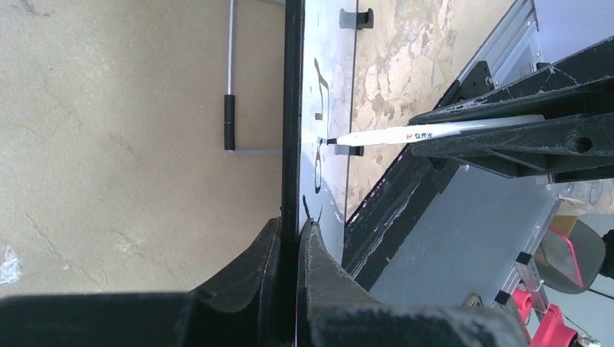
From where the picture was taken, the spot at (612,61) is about 6 inches away.
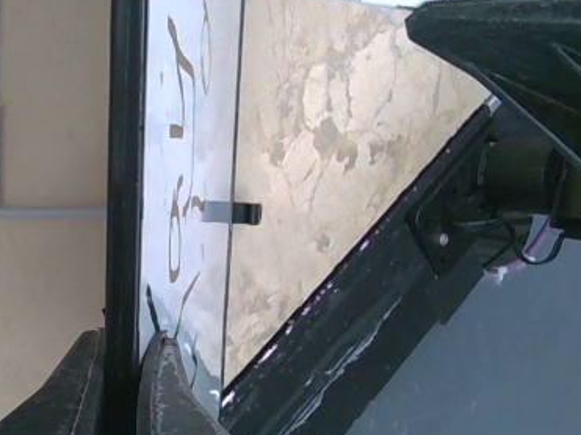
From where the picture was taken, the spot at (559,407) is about 30 inches away.
